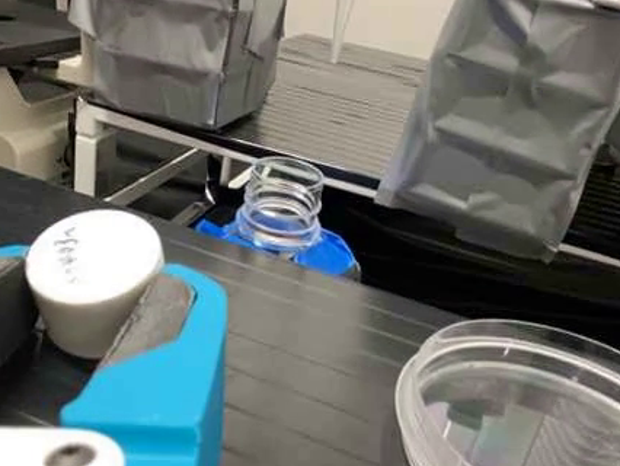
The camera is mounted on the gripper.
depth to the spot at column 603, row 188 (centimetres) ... 40
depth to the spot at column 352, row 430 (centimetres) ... 19
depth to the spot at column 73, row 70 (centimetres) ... 42
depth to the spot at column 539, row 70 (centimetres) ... 30
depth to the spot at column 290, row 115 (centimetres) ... 47
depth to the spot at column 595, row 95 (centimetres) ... 30
